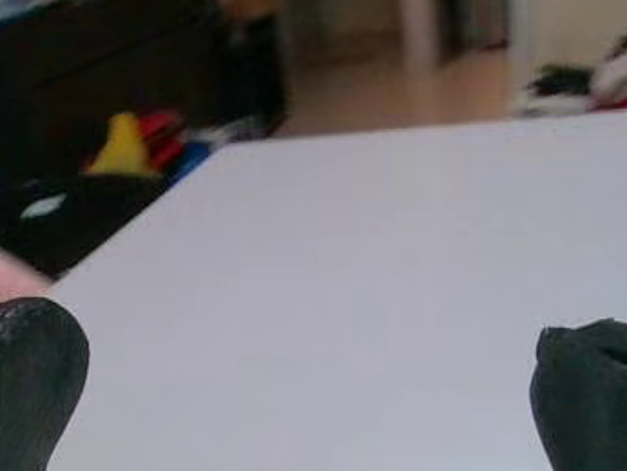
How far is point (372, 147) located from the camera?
2.665 ft

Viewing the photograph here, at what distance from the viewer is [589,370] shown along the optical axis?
0.090 meters

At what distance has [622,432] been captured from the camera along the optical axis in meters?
0.083

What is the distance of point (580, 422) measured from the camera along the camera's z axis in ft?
0.301

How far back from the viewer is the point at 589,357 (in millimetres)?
90

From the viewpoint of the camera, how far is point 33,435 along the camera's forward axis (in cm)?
7.9

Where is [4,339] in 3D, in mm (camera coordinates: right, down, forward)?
(-34, 12, 78)

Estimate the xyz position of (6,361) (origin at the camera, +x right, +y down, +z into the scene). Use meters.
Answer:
(-0.033, 0.013, 0.075)

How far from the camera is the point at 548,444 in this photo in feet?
0.335

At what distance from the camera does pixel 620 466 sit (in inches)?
3.27

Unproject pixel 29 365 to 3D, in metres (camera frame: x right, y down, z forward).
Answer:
(-0.032, 0.015, 0.081)

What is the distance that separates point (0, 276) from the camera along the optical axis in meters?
0.816
